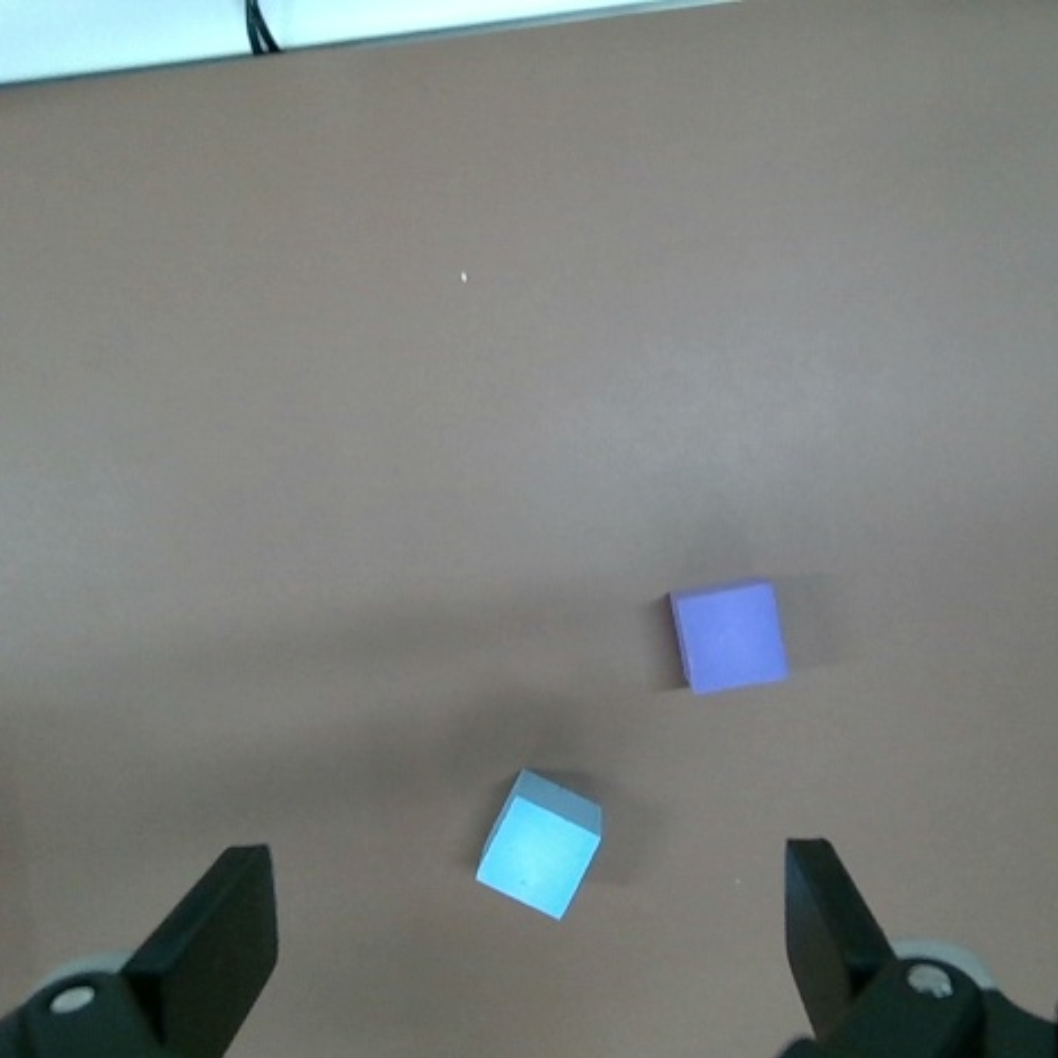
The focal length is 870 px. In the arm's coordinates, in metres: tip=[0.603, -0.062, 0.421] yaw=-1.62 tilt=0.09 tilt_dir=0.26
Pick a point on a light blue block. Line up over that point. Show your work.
Light blue block: at (545, 839)
Where the gripper would land: (584, 612)
Error right in the image ≈ -0.025 m
Error up in the image ≈ -0.136 m
Image right, in the arm's axes = (cos(yaw), sin(yaw)) = (cos(-1.62), sin(-1.62)) = (-0.049, -0.999)
Image up, in the arm's axes = (-sin(yaw), cos(yaw)) = (0.999, -0.049)
Move = error right × image right + error up × image up = -0.025 × (-0.049, -0.999) + (-0.136) × (0.999, -0.049) = (-0.135, 0.032) m
Target = tip + move = (0.603, -0.062) + (-0.135, 0.032) = (0.468, -0.030) m
Length of the move = √((-0.135)² + 0.032²) = 0.139 m
Lined up already (within 0.02 m)? 0.139 ≥ 0.02, so no
